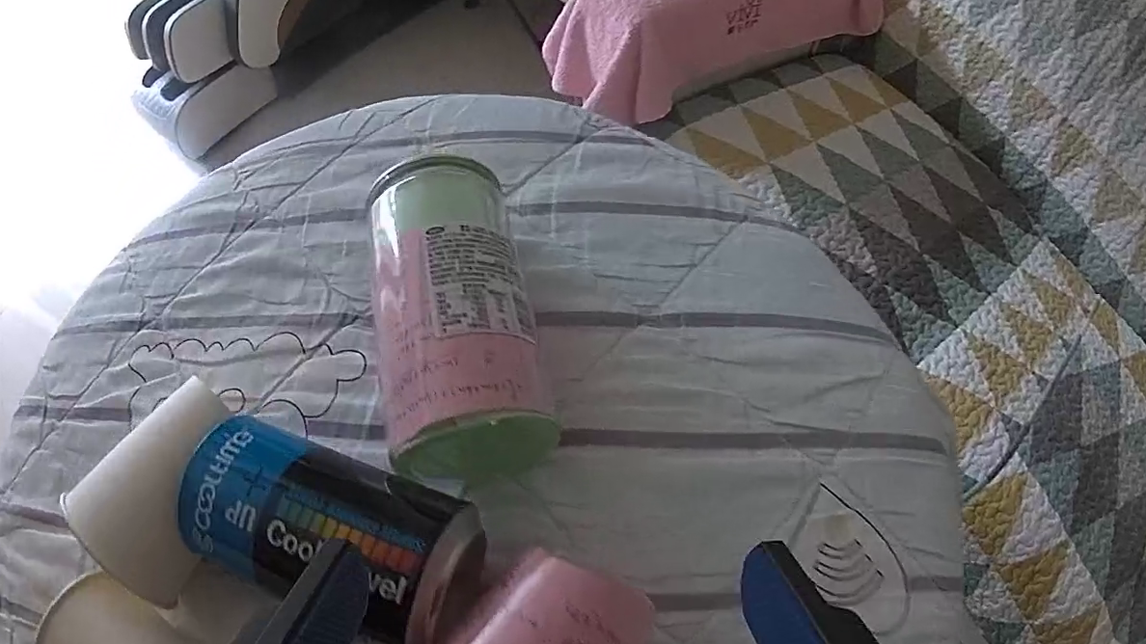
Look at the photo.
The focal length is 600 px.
Operator: Tell me how far it is between the can @ (468,412) and the pink towel @ (645,29). (Unit: m) Roughly is fine. Number only.
Robot: 0.67
Operator: Measure the width of the can @ (468,412) from the image. (Unit: m) Roughly is fine. Number only.
Robot: 0.06
Operator: Which is closer to the camera if you compare the pink towel @ (645,29) and the can @ (468,412)?
Robot: can
